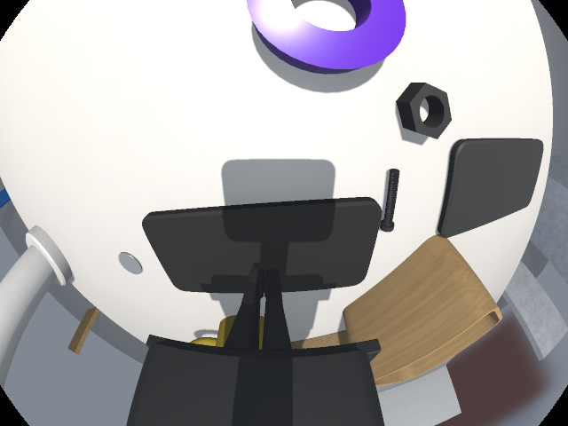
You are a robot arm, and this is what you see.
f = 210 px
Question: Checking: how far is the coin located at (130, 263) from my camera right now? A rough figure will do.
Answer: 14 cm, roughly.

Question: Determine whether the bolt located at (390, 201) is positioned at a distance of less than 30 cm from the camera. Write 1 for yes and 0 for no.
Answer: 1

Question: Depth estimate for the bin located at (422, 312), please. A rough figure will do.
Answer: Depth: 11 cm.

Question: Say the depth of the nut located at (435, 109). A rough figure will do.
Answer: The nut located at (435, 109) sits about 8 cm away.

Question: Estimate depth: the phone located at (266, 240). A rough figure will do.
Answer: Close to 12 cm.

